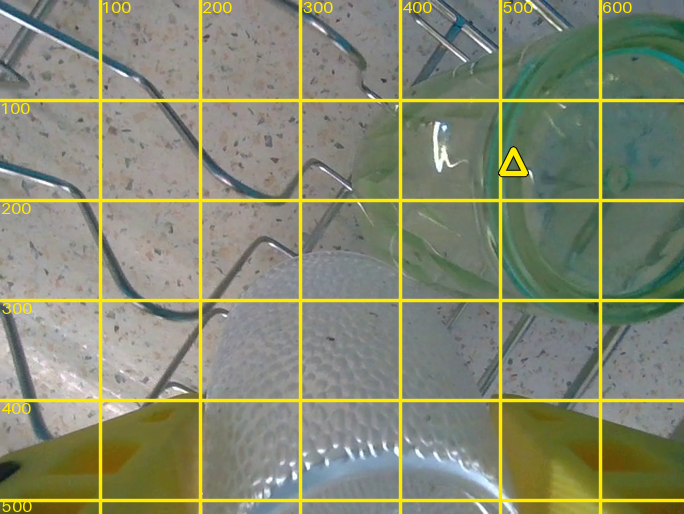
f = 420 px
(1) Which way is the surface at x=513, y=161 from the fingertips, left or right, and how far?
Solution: 2.8 cm to the right
